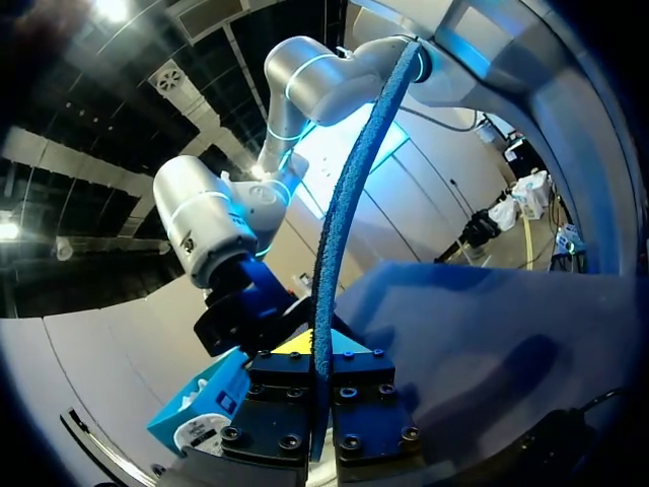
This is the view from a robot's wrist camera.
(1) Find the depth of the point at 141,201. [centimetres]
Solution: 414.3 cm
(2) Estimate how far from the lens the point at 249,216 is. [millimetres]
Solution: 297 mm
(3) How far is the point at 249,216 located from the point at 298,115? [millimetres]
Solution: 239 mm
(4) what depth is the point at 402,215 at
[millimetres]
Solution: 2097 mm
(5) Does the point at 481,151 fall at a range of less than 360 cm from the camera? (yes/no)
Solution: yes
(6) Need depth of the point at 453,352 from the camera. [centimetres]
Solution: 22.7 cm
